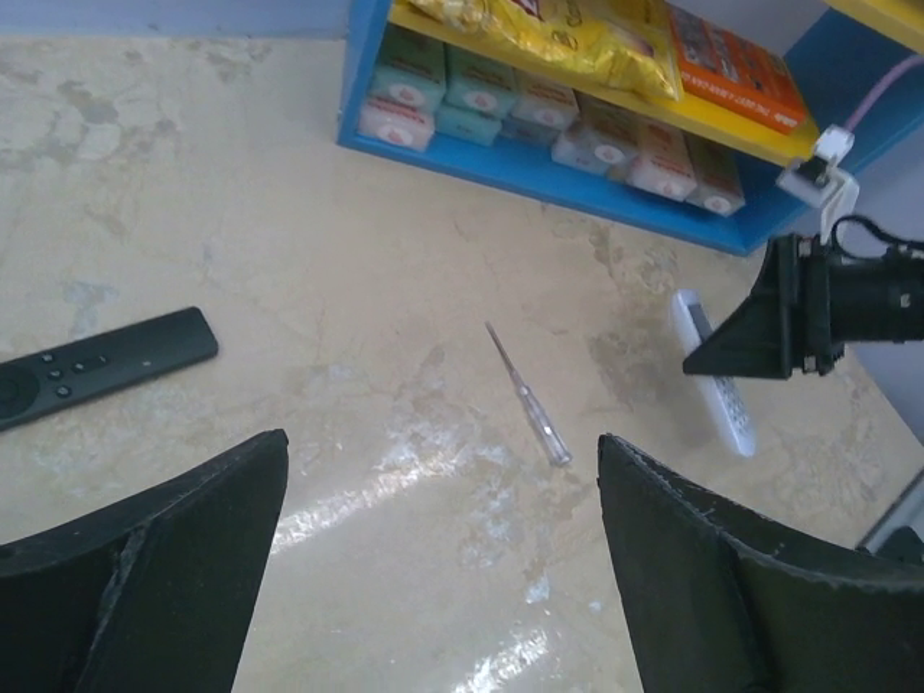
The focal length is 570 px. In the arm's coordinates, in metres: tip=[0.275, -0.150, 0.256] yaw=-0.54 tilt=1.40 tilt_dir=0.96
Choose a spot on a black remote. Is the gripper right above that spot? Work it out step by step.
Black remote: pixel (49, 381)
Spot straight below the gripper: (308, 583)
Error right in the picture ≈ -0.165 m
Error up in the picture ≈ 0.099 m
Picture right, in the arm's axes = (cos(yaw), sin(yaw)) = (cos(-0.54), sin(-0.54)) = (0.858, -0.514)
Picture up, in the arm's axes = (-sin(yaw), cos(yaw)) = (0.514, 0.858)
Move = error right · picture right + error up · picture up = -0.165 · (0.858, -0.514) + 0.099 · (0.514, 0.858) = (-0.091, 0.170) m
Target = tip + move = (0.275, -0.150) + (-0.091, 0.170) = (0.184, 0.020) m
Length of the move = √((-0.091)² + 0.170²) = 0.193 m
Lined up (within 0.02 m)? 0.193 ≥ 0.02, so no
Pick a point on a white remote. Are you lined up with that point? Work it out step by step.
White remote: pixel (690, 324)
Spot straight below the gripper: (308, 583)
Error right in the picture ≈ 0.254 m
Error up in the picture ≈ 0.189 m
Picture right, in the arm's axes = (cos(yaw), sin(yaw)) = (cos(-0.54), sin(-0.54)) = (0.858, -0.514)
Picture up, in the arm's axes = (-sin(yaw), cos(yaw)) = (0.514, 0.858)
Move = error right · picture right + error up · picture up = 0.254 · (0.858, -0.514) + 0.189 · (0.514, 0.858) = (0.315, 0.032) m
Target = tip + move = (0.275, -0.150) + (0.315, 0.032) = (0.590, -0.118) m
Length of the move = √(0.315² + 0.032²) = 0.317 m
Lined up (within 0.02 m)? 0.317 ≥ 0.02, so no
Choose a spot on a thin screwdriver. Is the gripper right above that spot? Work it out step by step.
Thin screwdriver: pixel (540, 422)
Spot straight below the gripper: (308, 583)
Error right in the picture ≈ 0.170 m
Error up in the picture ≈ 0.133 m
Picture right, in the arm's axes = (cos(yaw), sin(yaw)) = (cos(-0.54), sin(-0.54)) = (0.858, -0.514)
Picture up, in the arm's axes = (-sin(yaw), cos(yaw)) = (0.514, 0.858)
Move = error right · picture right + error up · picture up = 0.170 · (0.858, -0.514) + 0.133 · (0.514, 0.858) = (0.214, 0.027) m
Target = tip + move = (0.275, -0.150) + (0.214, 0.027) = (0.489, -0.123) m
Length of the move = √(0.214² + 0.027²) = 0.216 m
Lined up (within 0.02 m)? 0.216 ≥ 0.02, so no
